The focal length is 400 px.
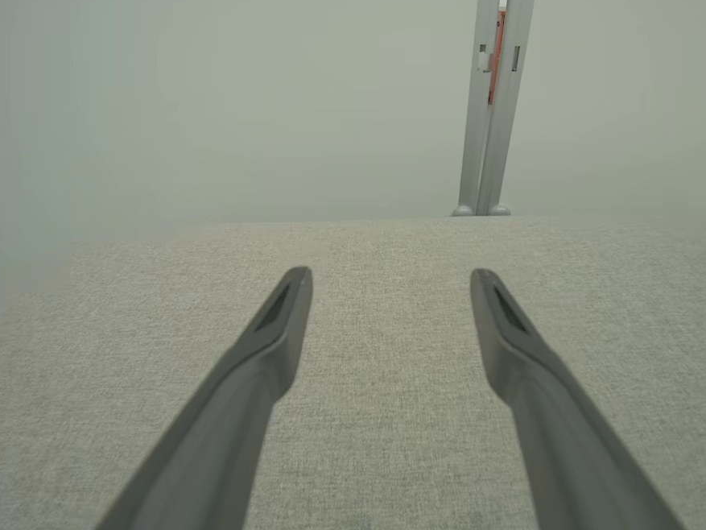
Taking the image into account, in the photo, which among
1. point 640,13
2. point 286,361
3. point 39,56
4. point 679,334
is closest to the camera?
point 286,361

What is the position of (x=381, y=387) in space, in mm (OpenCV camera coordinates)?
(16, 67, 216)

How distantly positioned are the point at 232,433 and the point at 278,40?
2.031ft

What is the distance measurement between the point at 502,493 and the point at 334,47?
0.59m

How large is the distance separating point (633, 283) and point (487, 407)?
17.2cm

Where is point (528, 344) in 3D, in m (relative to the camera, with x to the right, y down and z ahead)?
(0.035, 0.016, 0.077)

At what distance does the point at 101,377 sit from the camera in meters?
0.24

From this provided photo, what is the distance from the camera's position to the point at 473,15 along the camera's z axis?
540 millimetres

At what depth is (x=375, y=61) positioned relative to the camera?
0.58m

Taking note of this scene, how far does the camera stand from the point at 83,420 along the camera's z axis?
0.21 m

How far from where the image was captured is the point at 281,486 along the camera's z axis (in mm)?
178

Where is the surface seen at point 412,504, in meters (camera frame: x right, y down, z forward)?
(0.026, 0.103, 0.167)

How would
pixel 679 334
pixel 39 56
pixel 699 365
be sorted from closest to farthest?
pixel 699 365 < pixel 679 334 < pixel 39 56

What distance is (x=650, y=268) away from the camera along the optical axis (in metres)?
0.29

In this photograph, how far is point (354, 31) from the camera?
0.56m

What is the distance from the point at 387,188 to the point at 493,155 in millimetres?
189

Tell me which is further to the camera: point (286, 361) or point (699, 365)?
point (699, 365)

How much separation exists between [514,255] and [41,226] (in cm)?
83.3

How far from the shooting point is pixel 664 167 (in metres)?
0.65

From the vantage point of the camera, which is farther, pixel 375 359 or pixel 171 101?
pixel 171 101

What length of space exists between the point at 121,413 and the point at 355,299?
0.15 metres

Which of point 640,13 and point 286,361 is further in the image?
point 640,13

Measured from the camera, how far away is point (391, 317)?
0.858 ft
